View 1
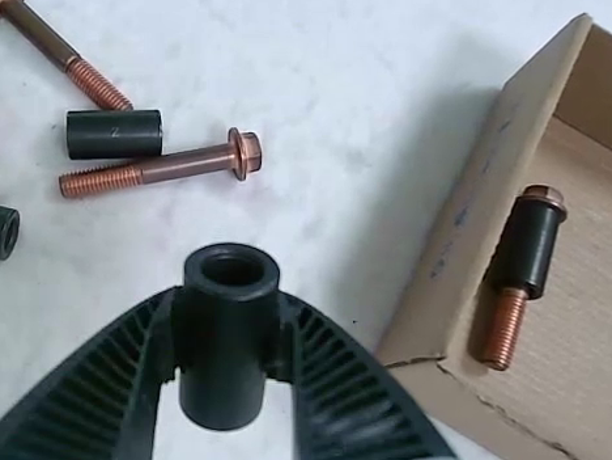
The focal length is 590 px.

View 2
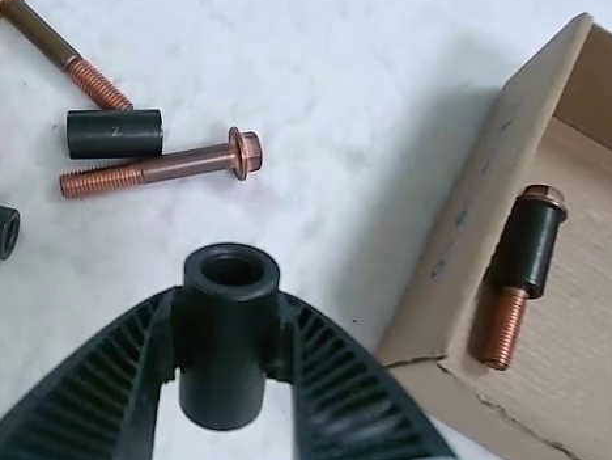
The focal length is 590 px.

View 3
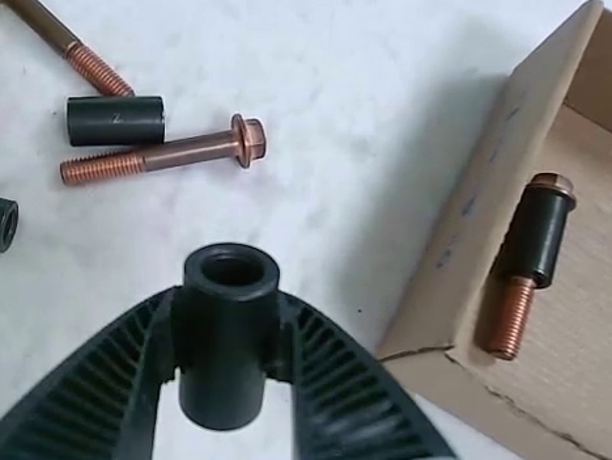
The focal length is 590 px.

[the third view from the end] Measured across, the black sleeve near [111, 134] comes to 0.016 m.
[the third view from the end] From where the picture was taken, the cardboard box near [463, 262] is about 0.185 m away.
